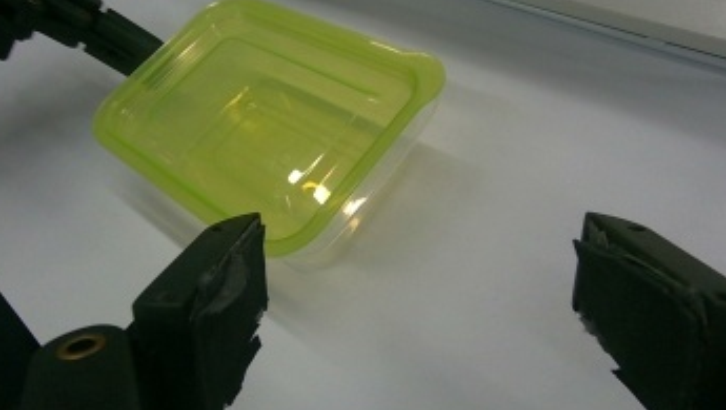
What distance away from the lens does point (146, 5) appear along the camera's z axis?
371mm

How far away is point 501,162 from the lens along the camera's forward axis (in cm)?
22.4

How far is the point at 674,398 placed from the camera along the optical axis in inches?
2.61

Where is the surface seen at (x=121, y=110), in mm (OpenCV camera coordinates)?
(-122, -48, 236)

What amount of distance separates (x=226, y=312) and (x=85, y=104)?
1.034 ft

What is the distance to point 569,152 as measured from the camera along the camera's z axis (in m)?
0.22

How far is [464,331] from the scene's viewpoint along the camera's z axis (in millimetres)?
188

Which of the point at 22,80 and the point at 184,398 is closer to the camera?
the point at 184,398

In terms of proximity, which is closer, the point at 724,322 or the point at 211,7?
the point at 724,322

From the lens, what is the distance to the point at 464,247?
0.21 m

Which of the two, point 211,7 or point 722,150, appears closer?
point 722,150

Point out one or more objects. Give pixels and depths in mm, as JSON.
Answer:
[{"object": "lidded container", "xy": [264, 123], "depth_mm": 262}]

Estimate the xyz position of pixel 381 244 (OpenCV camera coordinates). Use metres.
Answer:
(0.009, 0.019, 0.218)

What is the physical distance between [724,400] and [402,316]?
14.1cm

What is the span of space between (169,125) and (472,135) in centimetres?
16.1

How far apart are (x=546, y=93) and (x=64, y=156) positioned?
0.30 metres

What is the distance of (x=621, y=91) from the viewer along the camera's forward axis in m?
0.23

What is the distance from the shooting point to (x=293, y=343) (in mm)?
204
